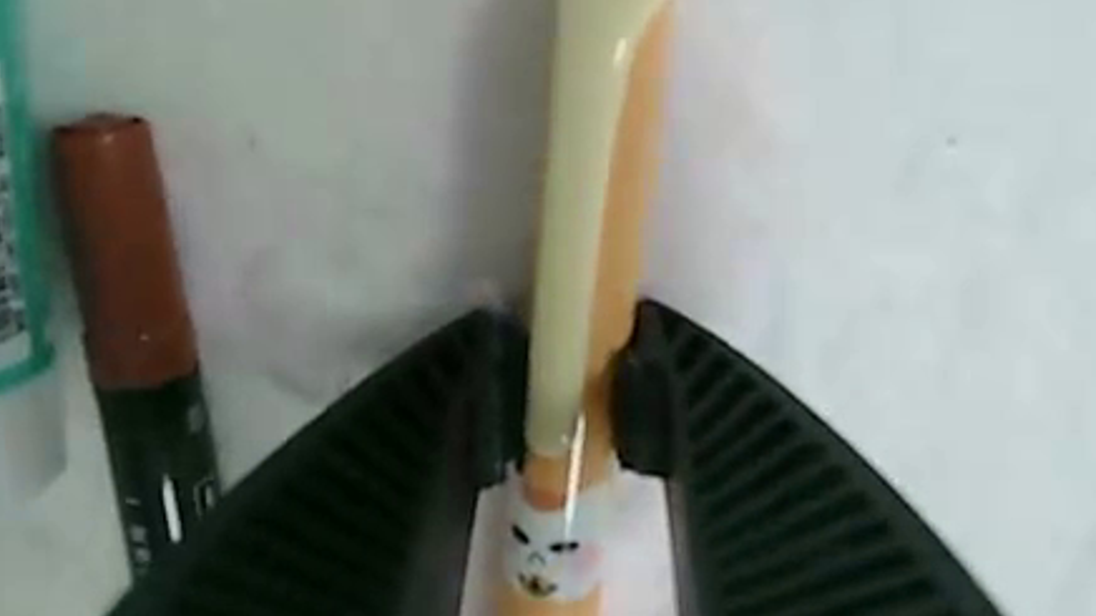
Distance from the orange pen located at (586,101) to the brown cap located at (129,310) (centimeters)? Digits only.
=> 5.3
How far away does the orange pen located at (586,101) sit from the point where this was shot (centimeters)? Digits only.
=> 12.0
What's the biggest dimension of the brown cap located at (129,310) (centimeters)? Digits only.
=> 3.0
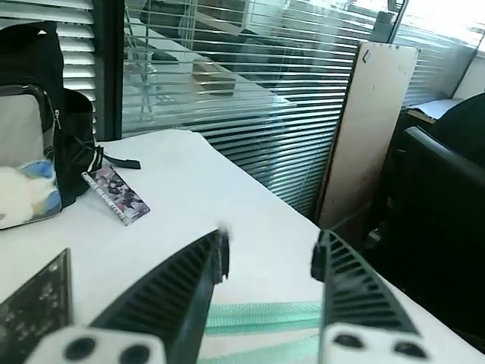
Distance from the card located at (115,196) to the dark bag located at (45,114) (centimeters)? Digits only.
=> 14.5
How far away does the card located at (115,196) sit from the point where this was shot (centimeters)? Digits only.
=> 49.4
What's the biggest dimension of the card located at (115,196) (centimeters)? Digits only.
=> 9.4
